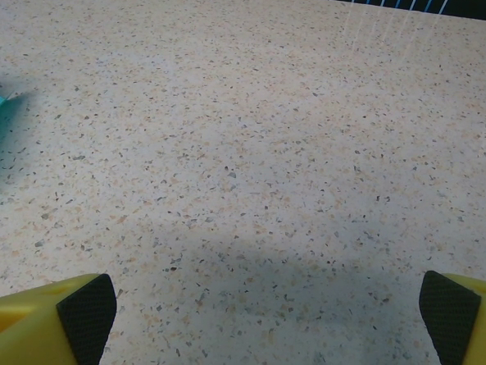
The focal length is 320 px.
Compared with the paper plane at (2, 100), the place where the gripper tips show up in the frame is lower.
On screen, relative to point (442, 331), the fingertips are higher.
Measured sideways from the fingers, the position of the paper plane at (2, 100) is 7 inches to the left.
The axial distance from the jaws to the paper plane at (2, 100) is 6 inches.
